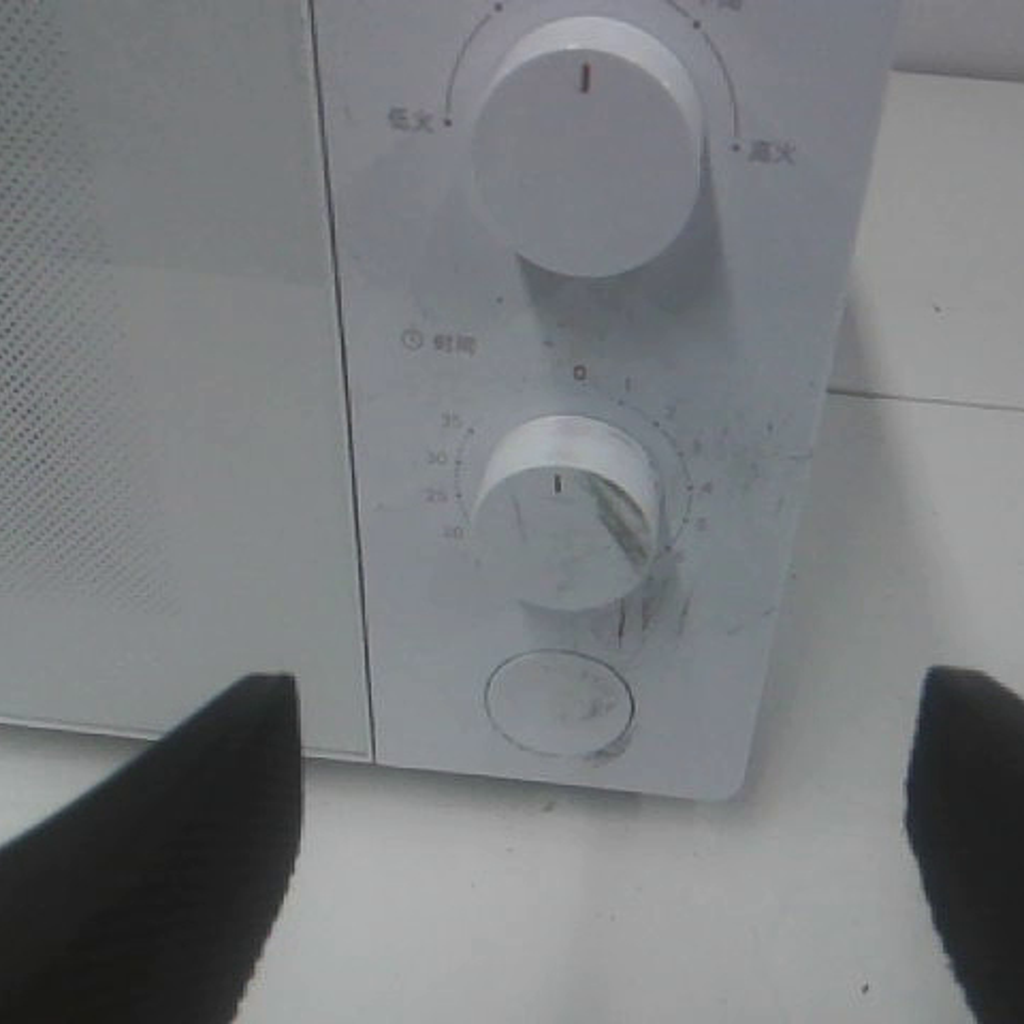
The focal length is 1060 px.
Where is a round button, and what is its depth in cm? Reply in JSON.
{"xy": [560, 705], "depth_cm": 25.6}
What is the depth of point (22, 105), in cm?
18.7
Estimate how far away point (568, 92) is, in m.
0.16
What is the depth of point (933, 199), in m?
0.72
